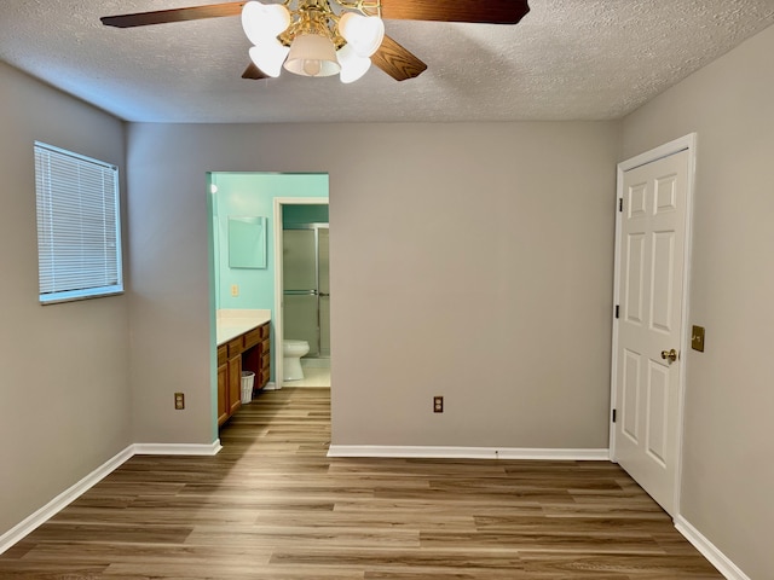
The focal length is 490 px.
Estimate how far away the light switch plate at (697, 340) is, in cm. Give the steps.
Edges: (698, 325), (697, 351)
Real size: about 13.1 cm
Apparent size = sqrt((698 - 697)^2 + (351 - 325)^2) = 26 px
Depth = focal length * real size / apparent size = 490 * 13.1 / 26 = 246.9 cm
